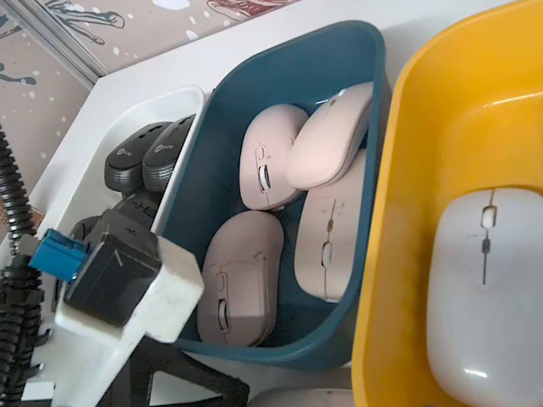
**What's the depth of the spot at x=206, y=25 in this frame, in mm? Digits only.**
655

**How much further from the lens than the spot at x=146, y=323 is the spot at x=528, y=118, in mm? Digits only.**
118

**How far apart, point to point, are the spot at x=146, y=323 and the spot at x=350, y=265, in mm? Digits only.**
146

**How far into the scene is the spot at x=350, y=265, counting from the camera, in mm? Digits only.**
268

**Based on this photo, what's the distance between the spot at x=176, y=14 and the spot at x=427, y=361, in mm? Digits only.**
603

